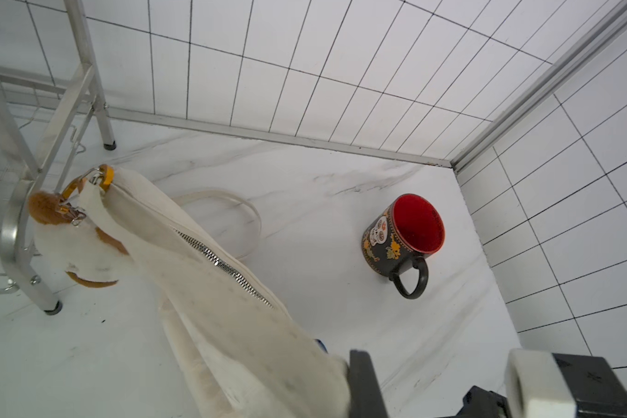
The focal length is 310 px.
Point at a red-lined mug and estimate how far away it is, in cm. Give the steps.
Location: (389, 241)
Opposite edges: (381, 275), (437, 212)
Size in pixels = √((437 − 381)² + (275 − 212)²) = 84 px
Physical size ≈ 14.1 cm
Distance from the camera = focal length × physical size ÷ size in pixels = 310 × 14.1 ÷ 84 = 52.0 cm
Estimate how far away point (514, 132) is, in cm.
68.1
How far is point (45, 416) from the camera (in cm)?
31.7
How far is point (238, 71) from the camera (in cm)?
49.5
